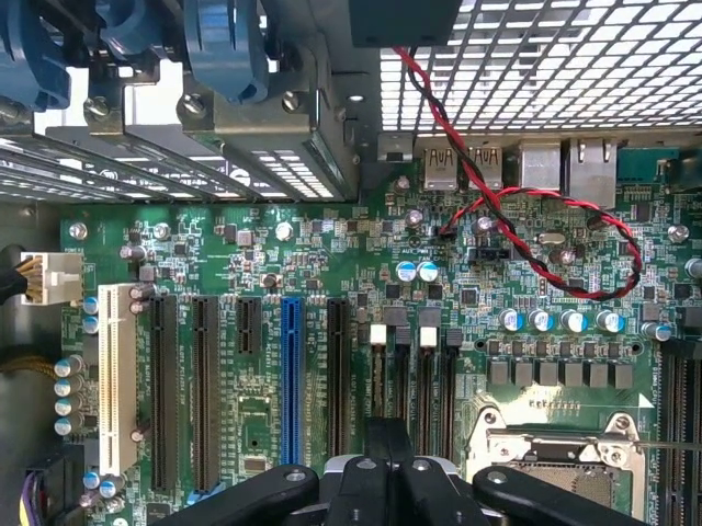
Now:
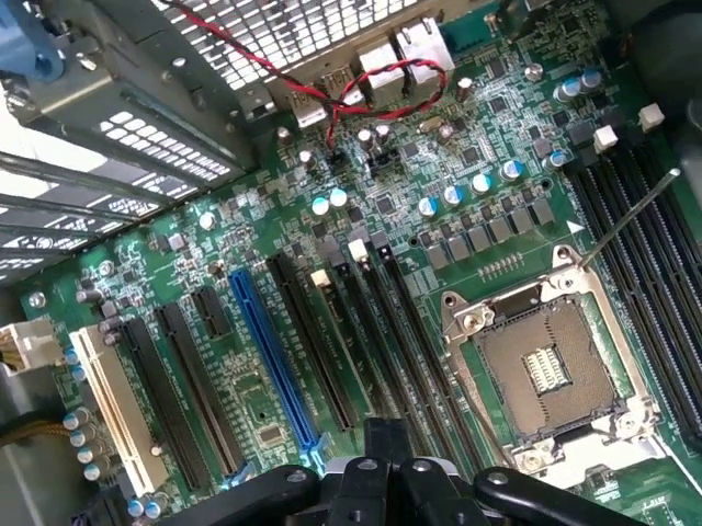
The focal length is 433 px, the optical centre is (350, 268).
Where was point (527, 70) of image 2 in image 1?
[671, 228]
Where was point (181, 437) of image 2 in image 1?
[167, 431]
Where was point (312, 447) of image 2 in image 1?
hidden
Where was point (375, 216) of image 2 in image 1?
[454, 303]
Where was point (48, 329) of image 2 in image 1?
[78, 266]
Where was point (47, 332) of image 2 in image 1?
[76, 270]
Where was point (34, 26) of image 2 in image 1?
[257, 48]
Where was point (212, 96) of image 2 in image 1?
[359, 129]
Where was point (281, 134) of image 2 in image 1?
[401, 183]
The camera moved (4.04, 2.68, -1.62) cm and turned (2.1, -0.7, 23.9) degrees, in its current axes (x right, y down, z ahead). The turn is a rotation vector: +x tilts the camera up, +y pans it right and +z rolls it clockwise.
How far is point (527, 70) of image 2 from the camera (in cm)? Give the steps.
Match in image 1: (671, 228)
Lens distortion: small
Without the rotation = (671, 228) rotated by (-2.1, 0.7, -23.9) degrees = (636, 116)
Shift in x = 636 − 527 = 109 px
Pixels from centre = 636 − 350 = 286 px
Depth = (focal length × move right − pixels from centre × move ahead) / shift = (433 × 4.04 − 286 × (-1.62)) / 109 = (1749.32 − (-463.32)) / 109 = 2212.64 / 109 = 20.3 cm
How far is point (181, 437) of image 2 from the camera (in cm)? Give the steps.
Match in image 1: (167, 431)
Lens distortion: small
Without the rotation = (167, 431) rotated by (-2.1, 0.7, -23.9) degrees = (256, 509)
Shift in x = 256 − 181 = 75 px
Pixels from centre = 256 − 350 = -94 px
Depth = (focal length × move right − pixels from centre × move ahead) / shift = (433 × 4.04 − (-94) × (-1.62)) / 75 = (1749.32 − 152.28) / 75 = 1597.04 / 75 = 21.3 cm
